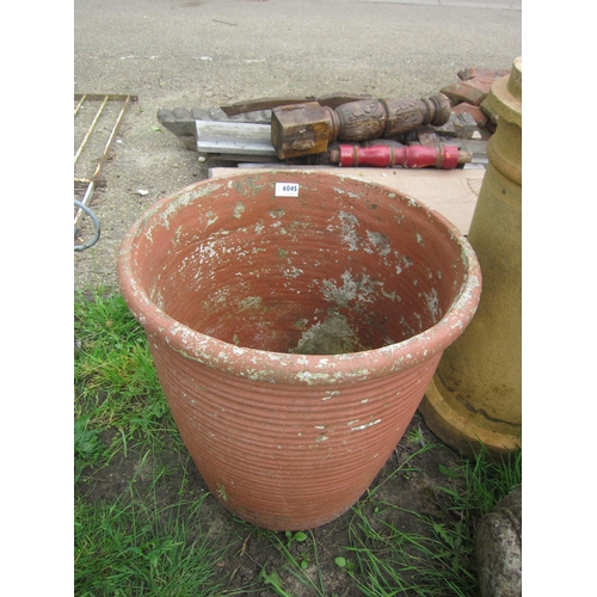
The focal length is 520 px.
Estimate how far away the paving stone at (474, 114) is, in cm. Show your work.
Endpoints: (453, 106), (485, 126)
Actual span: about 30.3 cm
Span in the image = sqrt((485 - 453)^2 + (126 - 106)^2) = 38 px
Depth = focal length * actual span / span in the image = 520 * 30.3 / 38 = 414.6 cm
